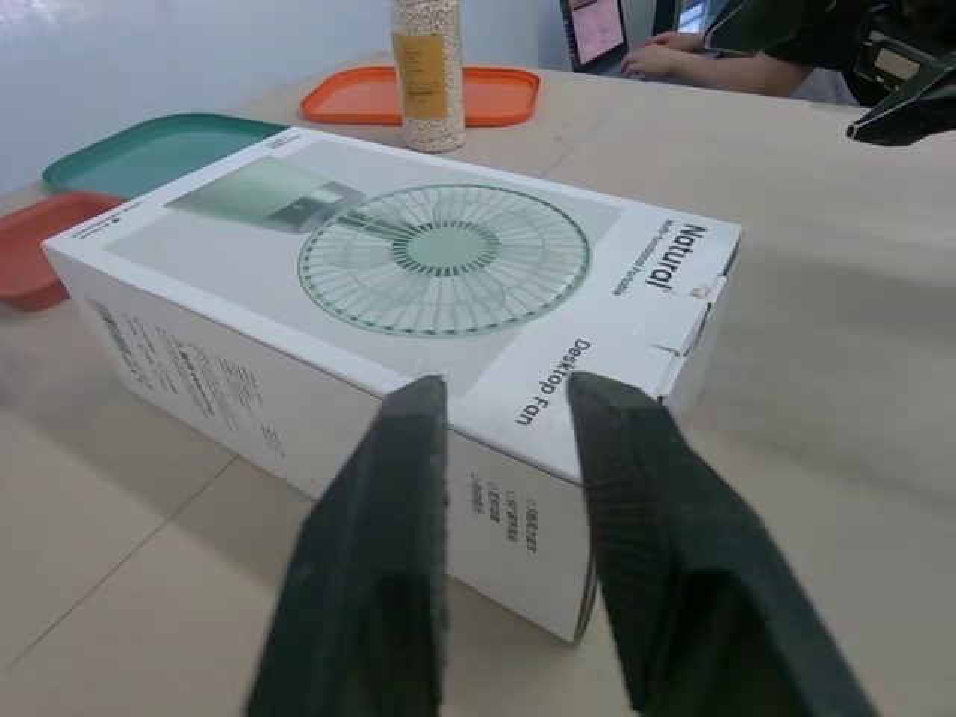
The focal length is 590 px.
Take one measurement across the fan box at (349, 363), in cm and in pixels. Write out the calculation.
Physical span ≈ 16.4 cm
Endpoints: (291, 485), (447, 160)
Span in pixels = √((447 - 291)² + (485 - 160)²) = 361 px
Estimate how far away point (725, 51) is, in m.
0.256
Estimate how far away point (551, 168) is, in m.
0.494
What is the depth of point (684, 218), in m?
0.237
